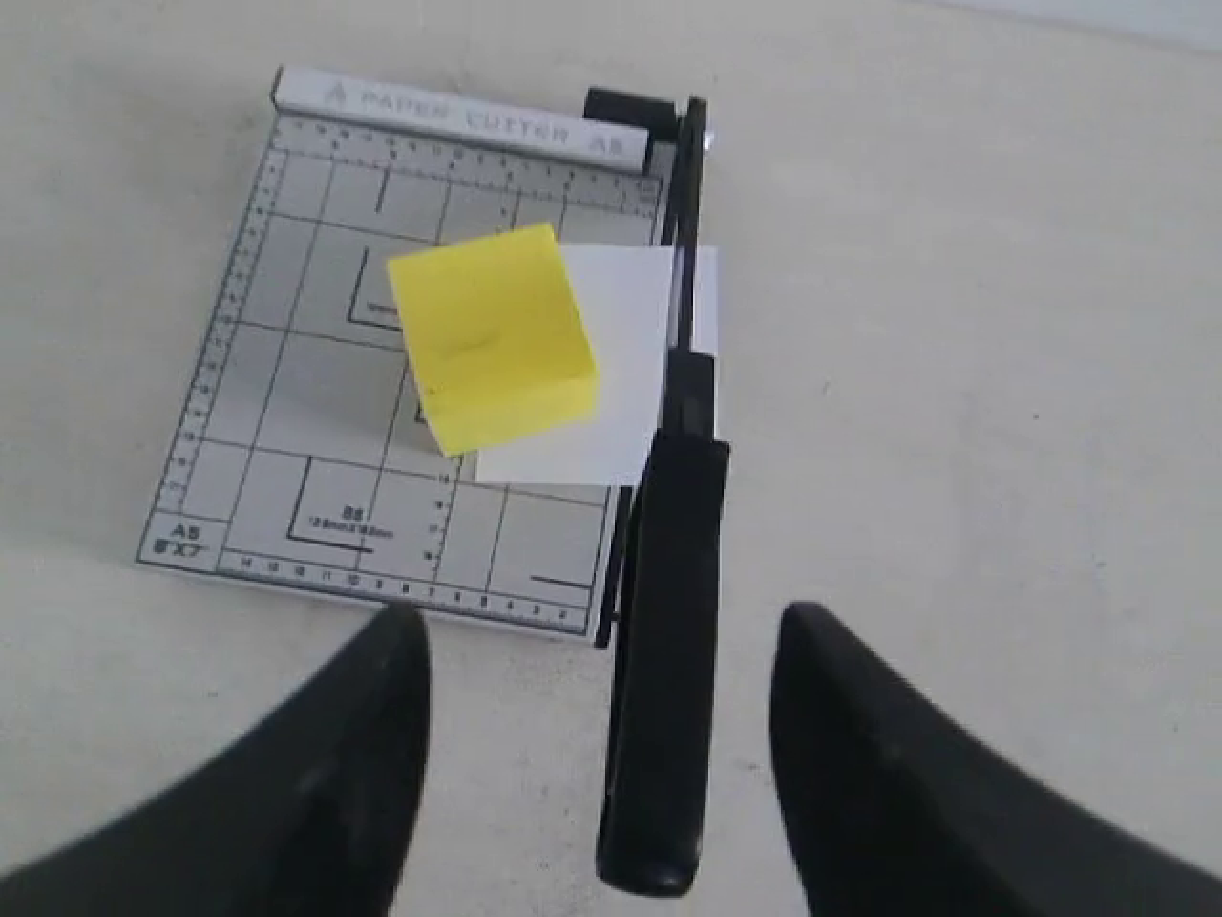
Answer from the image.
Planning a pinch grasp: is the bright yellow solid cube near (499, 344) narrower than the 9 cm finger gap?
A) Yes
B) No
A)
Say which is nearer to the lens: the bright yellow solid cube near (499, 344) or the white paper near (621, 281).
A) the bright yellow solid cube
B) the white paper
A)
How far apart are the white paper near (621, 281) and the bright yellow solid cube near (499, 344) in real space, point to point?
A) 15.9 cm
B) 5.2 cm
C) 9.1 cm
C)
